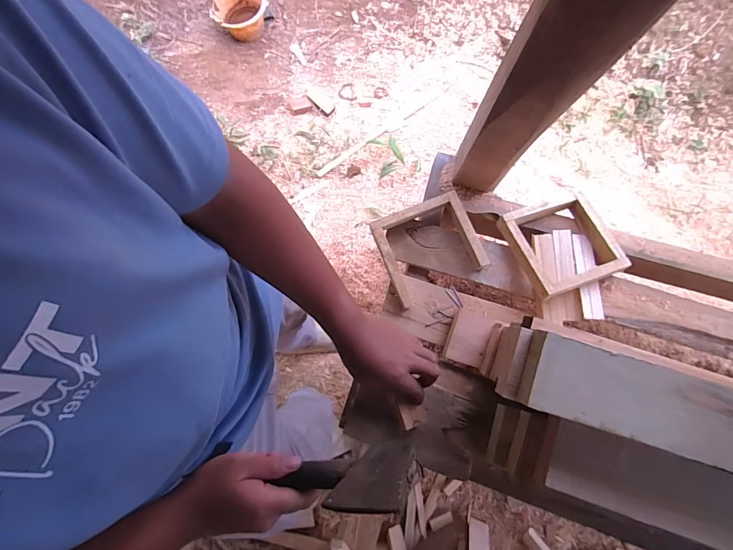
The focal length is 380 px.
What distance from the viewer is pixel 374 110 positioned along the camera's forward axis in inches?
73.05

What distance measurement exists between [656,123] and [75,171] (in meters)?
2.417

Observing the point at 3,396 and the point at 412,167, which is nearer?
the point at 3,396

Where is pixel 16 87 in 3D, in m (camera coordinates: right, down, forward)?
(-0.165, -0.089, 0.178)

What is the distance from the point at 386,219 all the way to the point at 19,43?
0.483 metres

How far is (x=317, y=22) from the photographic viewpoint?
1.913 meters

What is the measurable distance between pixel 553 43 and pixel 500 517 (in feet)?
4.336

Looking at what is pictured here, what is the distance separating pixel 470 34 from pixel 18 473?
221.3cm

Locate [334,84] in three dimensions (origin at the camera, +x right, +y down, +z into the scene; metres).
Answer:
(-0.158, -0.950, 1.885)

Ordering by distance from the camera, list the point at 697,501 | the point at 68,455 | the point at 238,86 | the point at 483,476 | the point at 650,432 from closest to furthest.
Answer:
the point at 68,455 < the point at 650,432 < the point at 697,501 < the point at 483,476 < the point at 238,86

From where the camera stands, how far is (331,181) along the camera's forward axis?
66.31 inches

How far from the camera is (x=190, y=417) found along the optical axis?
13.71 inches

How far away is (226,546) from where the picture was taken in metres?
1.147

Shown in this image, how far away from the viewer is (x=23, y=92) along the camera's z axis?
0.181m

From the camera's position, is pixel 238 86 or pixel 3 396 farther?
pixel 238 86

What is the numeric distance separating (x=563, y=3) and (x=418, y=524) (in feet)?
4.336

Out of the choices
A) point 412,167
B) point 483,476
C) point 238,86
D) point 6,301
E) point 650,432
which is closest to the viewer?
point 6,301

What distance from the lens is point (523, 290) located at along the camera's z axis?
61.9 cm

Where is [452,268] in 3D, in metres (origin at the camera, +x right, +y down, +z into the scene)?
(0.145, -0.010, 0.637)

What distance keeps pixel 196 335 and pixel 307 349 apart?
0.998m

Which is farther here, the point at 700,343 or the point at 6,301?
the point at 700,343

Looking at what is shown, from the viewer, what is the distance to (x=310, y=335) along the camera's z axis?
1.269m

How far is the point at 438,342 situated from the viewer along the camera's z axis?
619mm
